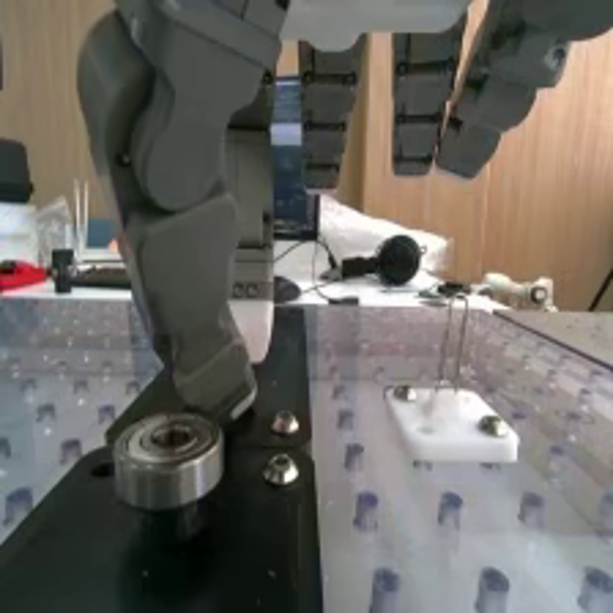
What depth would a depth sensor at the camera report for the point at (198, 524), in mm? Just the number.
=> 87
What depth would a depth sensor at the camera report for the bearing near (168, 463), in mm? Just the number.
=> 78
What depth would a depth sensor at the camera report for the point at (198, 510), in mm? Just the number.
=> 88
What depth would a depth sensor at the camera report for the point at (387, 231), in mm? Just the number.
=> 1057
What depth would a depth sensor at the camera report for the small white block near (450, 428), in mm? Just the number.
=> 136
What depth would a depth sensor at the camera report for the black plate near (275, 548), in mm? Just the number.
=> 82
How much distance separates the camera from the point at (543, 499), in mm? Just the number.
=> 114
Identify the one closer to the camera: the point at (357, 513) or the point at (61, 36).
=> point at (357, 513)
